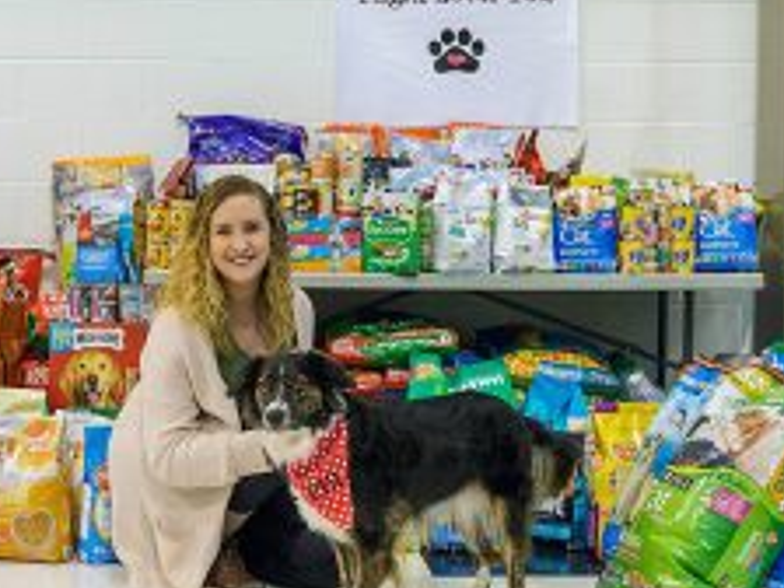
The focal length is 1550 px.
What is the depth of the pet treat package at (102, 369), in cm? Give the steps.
Edges: (47, 367), (139, 367)
Physical size ≈ 26.4 cm
Size in pixels = 139 − 47 = 92 px
Distance from the camera = focal length × physical size ÷ size in pixels = 1550 × 26.4 ÷ 92 = 444.8 cm
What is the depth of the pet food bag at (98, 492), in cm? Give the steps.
Edges: (93, 421), (98, 564)
Physical size ≈ 37.4 cm
Size in pixels = √((98 − 93)² + (564 − 421)²) = 143 px
Distance from the camera = focal length × physical size ÷ size in pixels = 1550 × 37.4 ÷ 143 = 405.4 cm
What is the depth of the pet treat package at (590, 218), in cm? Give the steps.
Edges: (586, 174), (586, 273)
Physical size ≈ 28.2 cm
Size in pixels = 273 − 174 = 99 px
Distance from the camera = focal length × physical size ÷ size in pixels = 1550 × 28.2 ÷ 99 = 441.5 cm
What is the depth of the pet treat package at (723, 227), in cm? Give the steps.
Edges: (728, 182), (728, 272)
Physical size ≈ 25.8 cm
Size in pixels = 272 − 182 = 90 px
Distance from the camera = focal length × physical size ÷ size in pixels = 1550 × 25.8 ÷ 90 = 444.3 cm
